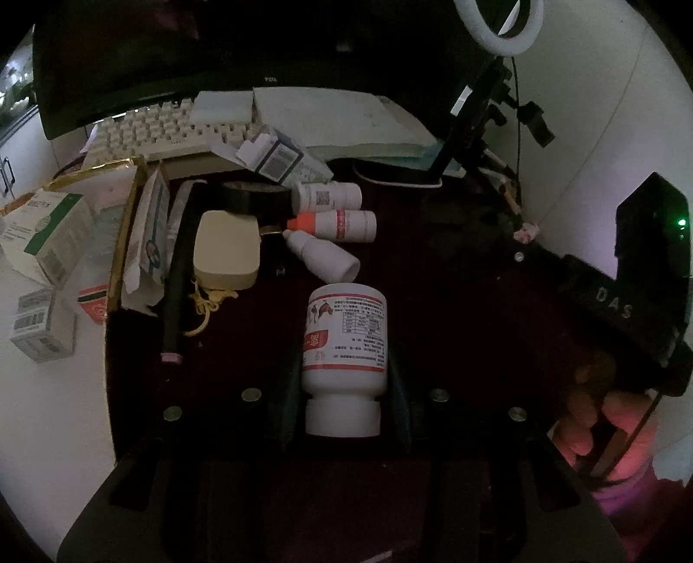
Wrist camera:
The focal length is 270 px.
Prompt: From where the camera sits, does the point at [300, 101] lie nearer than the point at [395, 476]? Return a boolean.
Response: False

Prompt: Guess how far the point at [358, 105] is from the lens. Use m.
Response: 0.311

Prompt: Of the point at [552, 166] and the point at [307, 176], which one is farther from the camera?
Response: point at [552, 166]

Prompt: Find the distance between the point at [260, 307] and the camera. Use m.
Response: 0.164

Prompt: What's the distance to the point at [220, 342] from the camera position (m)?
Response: 0.144

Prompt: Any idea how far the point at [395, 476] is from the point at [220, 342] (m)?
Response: 0.129

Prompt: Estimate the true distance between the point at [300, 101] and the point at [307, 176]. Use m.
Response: 0.155

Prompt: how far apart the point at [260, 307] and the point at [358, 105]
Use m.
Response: 0.311

